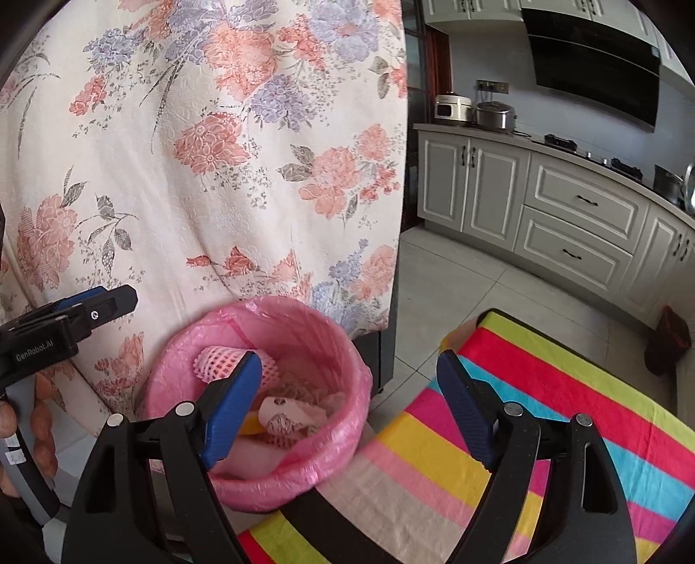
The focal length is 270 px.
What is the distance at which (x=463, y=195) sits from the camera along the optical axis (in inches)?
59.91

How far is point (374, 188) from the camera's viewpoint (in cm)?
44.4

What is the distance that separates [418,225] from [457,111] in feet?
3.10

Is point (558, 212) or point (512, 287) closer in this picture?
point (558, 212)

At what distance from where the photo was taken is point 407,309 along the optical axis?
1.29 meters

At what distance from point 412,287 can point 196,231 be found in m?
1.26

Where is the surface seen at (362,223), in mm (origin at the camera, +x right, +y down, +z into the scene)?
(24, -111, 461)

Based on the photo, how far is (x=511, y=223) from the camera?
1350 millimetres

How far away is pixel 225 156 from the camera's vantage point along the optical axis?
0.799 ft

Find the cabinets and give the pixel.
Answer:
[577, 226]

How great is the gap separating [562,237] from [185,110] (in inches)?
64.48

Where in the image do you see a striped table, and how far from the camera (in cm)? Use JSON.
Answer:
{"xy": [542, 403], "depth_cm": 24.3}

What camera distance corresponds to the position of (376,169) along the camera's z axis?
0.42 metres

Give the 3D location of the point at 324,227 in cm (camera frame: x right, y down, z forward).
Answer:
(-3.9, -9.3, 41.2)

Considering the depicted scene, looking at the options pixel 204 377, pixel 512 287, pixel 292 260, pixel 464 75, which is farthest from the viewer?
pixel 464 75

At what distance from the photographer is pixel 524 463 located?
0.05m

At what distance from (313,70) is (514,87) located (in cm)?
190.4

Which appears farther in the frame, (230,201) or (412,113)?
(412,113)

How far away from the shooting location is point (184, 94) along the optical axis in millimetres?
185
